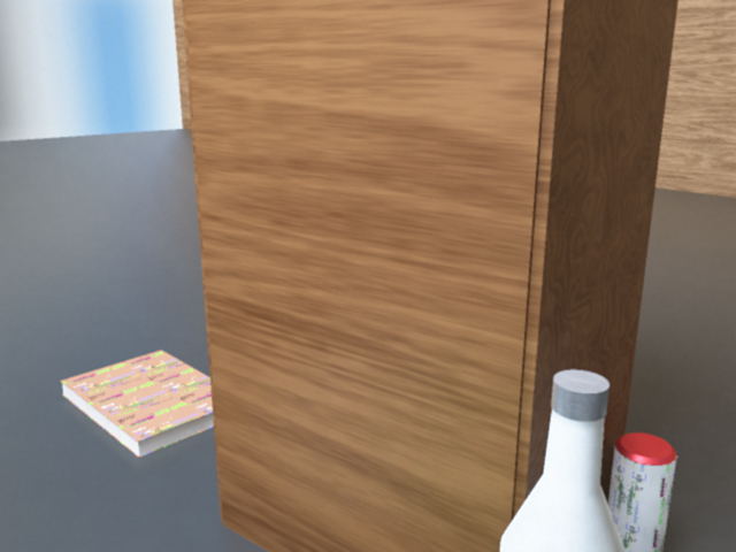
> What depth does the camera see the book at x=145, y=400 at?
Roughly 0.958m.
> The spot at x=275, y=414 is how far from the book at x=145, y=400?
About 0.394m.
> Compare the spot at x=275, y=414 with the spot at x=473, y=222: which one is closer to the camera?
That would be the spot at x=473, y=222.
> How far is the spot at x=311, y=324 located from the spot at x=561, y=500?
They're about 0.261m apart.
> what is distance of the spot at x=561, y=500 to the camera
Roughly 0.390m from the viewpoint.
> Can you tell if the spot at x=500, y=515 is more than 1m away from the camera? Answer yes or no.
No
